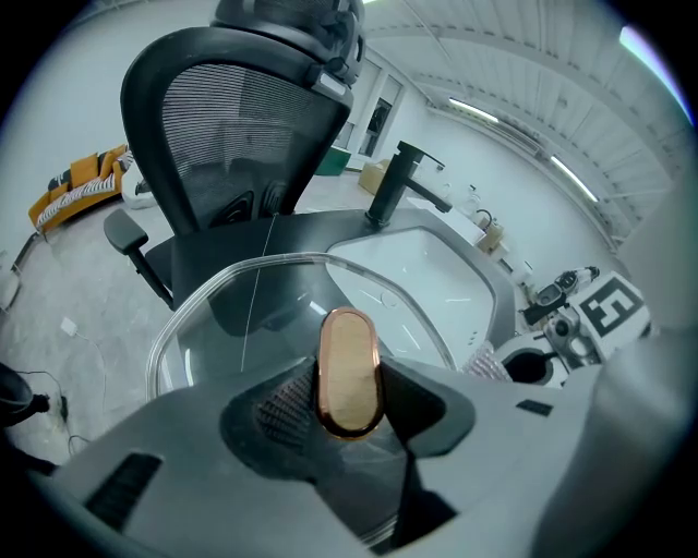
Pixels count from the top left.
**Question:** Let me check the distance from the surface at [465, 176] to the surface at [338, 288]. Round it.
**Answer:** 5.10 m

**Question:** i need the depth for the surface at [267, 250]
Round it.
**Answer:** 0.22 m

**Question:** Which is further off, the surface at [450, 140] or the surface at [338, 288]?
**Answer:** the surface at [450, 140]

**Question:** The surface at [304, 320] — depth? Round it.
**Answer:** 0.17 m

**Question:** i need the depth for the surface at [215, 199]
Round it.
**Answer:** 0.23 m

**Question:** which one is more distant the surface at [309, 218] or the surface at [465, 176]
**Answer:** the surface at [465, 176]

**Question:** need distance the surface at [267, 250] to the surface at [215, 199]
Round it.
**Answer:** 0.16 m

